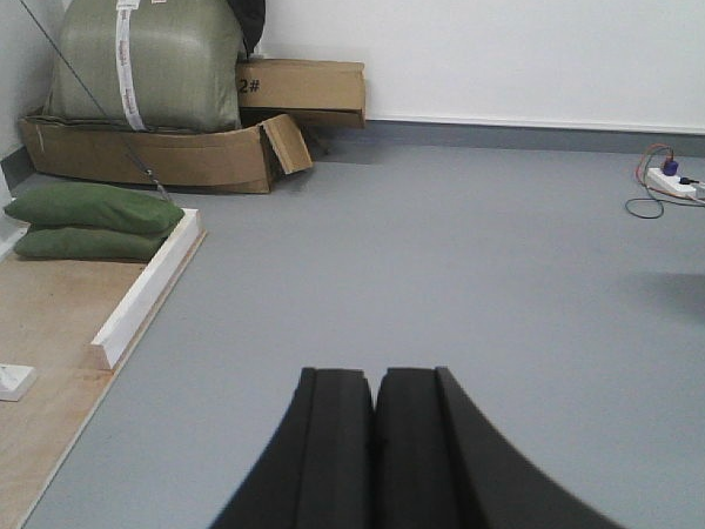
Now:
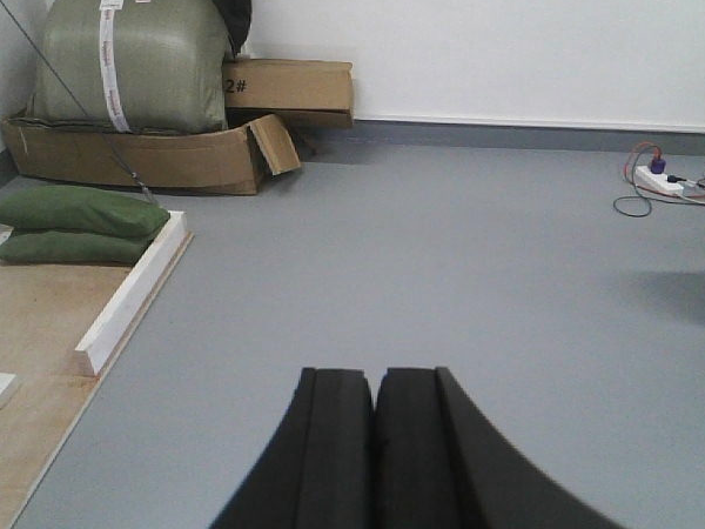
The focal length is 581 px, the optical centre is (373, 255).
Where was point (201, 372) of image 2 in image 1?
[214, 367]
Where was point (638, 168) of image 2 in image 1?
[650, 170]
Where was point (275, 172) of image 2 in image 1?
[287, 171]
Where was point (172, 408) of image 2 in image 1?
[185, 402]
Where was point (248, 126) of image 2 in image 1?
[261, 125]
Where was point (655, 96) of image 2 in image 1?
[668, 98]
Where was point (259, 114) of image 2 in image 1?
[271, 114]
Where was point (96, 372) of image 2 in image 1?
[112, 365]
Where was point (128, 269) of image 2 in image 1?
[143, 266]
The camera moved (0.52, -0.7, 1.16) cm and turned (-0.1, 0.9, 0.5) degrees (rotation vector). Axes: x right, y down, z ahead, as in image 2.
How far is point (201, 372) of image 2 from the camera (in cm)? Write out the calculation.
Match in image 1: (214, 367)
Lens distortion: small
Without the rotation = (214, 367) rotated by (0.1, -0.9, -0.5) degrees = (205, 368)
Disparity in x = 205 - 201 = 4 px, too small to triangulate
Estimated depth ≈ 139.0 cm
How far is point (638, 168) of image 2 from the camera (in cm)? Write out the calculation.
Match in image 1: (650, 170)
Lens distortion: small
Without the rotation = (650, 170) rotated by (0.1, -0.9, -0.5) degrees = (638, 167)
Disparity in y = 167 - 168 = -1 px, too small to triangulate
Estimated depth ≈ 236.2 cm
